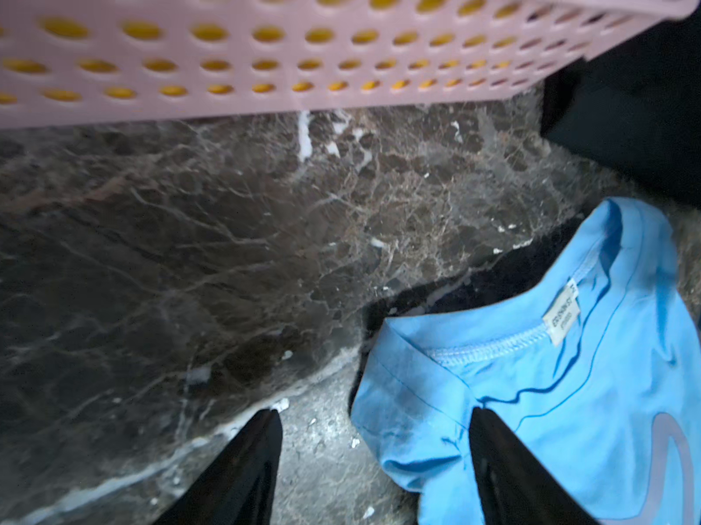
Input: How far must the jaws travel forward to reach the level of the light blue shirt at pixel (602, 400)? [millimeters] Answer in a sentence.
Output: The remaining forward travel before the fingers are even with the light blue shirt at pixel (602, 400) is 65 mm.
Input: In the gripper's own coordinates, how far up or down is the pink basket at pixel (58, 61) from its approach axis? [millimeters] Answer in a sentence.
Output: The up/down move of the end effector in its own frame that lines it up with the pink basket at pixel (58, 61) is 96 mm up.
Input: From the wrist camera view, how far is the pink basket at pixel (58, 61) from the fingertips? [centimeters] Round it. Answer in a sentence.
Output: Right now, the pink basket at pixel (58, 61) is 13 cm from the gripper tips.
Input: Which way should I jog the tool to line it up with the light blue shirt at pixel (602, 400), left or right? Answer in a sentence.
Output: To center on the light blue shirt at pixel (602, 400), the arm must translate right.
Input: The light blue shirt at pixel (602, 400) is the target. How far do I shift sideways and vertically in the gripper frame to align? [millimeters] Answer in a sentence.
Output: To line the gripper up with the light blue shirt at pixel (602, 400) in its own frame, it should move 143 mm to the right and 72 mm down.
